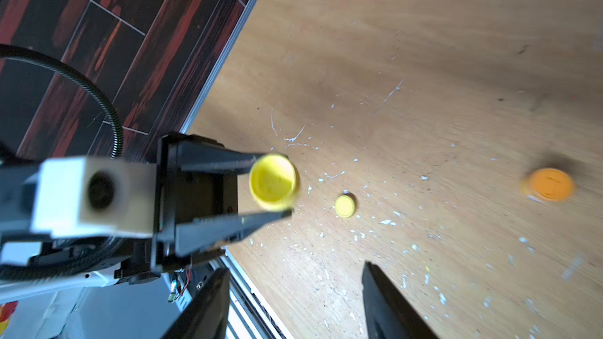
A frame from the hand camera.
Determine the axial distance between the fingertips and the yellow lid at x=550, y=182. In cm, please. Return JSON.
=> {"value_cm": 14.3}
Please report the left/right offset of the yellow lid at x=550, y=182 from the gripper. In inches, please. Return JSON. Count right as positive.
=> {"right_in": 10.8}
